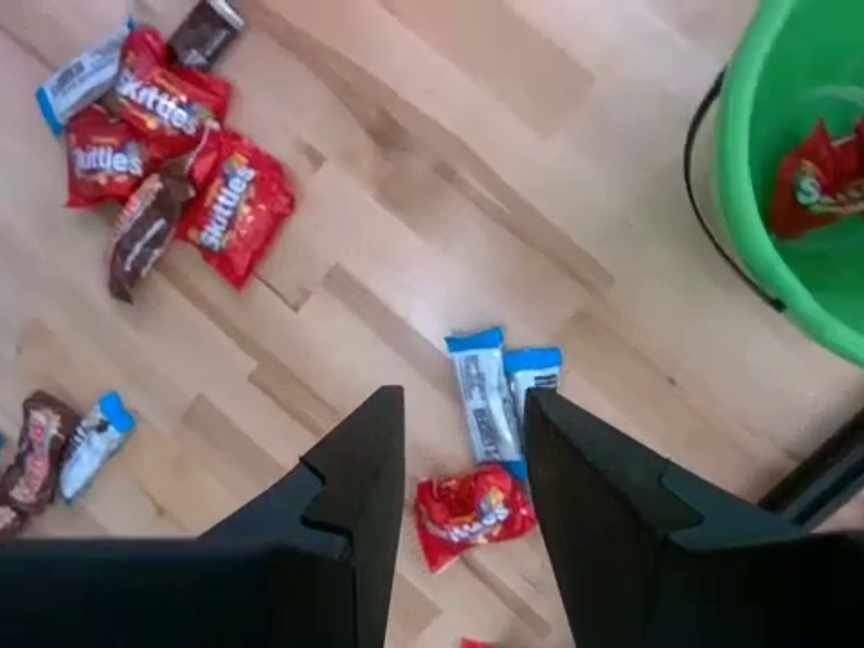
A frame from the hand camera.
To grab the dark brown candy bar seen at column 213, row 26, should the gripper head right or left in the camera's view?
Answer: left
To get rid of the dark brown candy bar with a single half-width crop, which side should I cut away, left or right?
Answer: left
